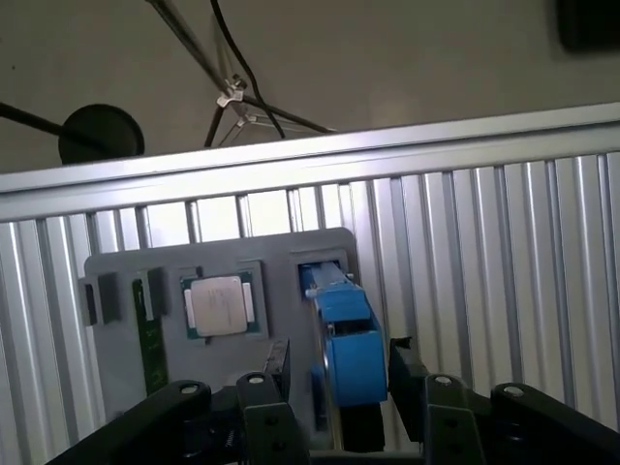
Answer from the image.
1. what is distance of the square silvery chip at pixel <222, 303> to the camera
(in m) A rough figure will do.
0.28
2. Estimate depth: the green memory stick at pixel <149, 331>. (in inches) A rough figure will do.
11
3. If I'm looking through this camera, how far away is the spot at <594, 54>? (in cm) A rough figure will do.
112
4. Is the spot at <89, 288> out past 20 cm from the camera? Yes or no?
yes
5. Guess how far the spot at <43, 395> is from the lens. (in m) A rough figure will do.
0.30
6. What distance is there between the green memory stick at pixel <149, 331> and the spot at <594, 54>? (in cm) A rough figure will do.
141
